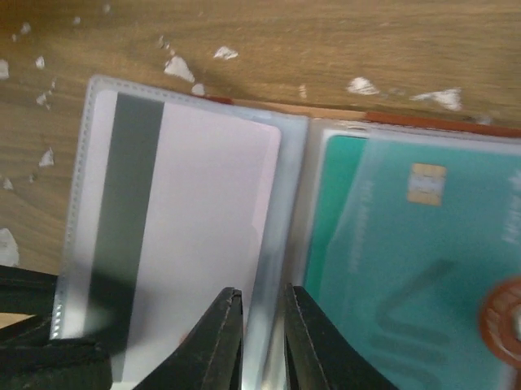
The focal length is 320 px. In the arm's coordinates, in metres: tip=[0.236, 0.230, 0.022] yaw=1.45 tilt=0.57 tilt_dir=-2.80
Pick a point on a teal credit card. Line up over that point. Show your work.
Teal credit card: pixel (411, 247)
Going straight down, the gripper lands at: (271, 297)
Gap right in the picture ≈ 0.042 m
Gap up in the picture ≈ 0.018 m
Picture right, in the arm's axes = (cos(yaw), sin(yaw)) = (cos(1.45), sin(1.45)) = (0.121, 0.993)
Picture up, in the arm's axes = (-sin(yaw), cos(yaw)) = (-0.993, 0.121)
Move = gap right × picture right + gap up × picture up = 0.042 × (0.121, 0.993) + 0.018 × (-0.993, 0.121) = (-0.013, 0.044) m
Target = tip + move = (0.236, 0.230) + (-0.013, 0.044) = (0.223, 0.274) m
Distance to move = √((-0.013)² + 0.044²) = 0.046 m
Already lined up (within 0.02 m)? 0.046 ≥ 0.02, so no
